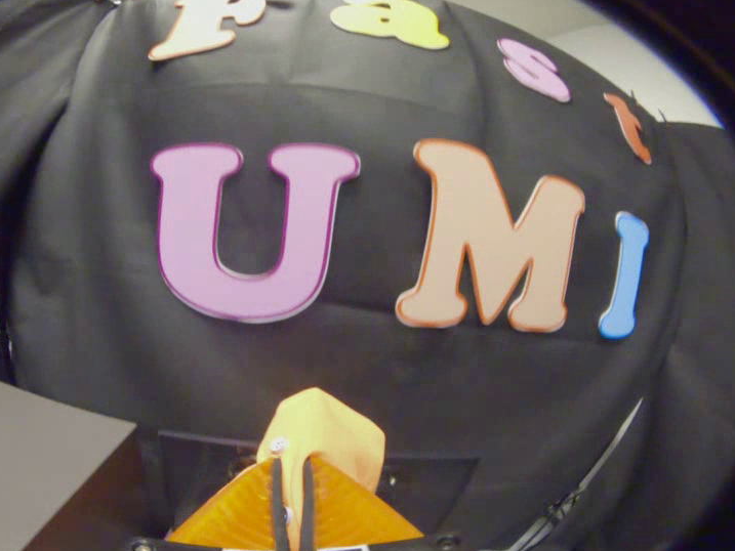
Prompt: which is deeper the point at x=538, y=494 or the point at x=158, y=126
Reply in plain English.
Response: The point at x=538, y=494 is the more distant one.

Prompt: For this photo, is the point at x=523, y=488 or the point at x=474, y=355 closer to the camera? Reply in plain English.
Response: I'd say the point at x=474, y=355.

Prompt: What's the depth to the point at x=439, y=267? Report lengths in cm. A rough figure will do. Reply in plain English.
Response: The depth is 49 cm.

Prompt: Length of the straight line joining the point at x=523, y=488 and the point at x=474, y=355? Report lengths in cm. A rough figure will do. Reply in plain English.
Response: Around 51 cm, point to point.

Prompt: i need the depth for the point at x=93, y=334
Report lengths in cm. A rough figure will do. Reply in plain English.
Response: Maybe 41 cm.

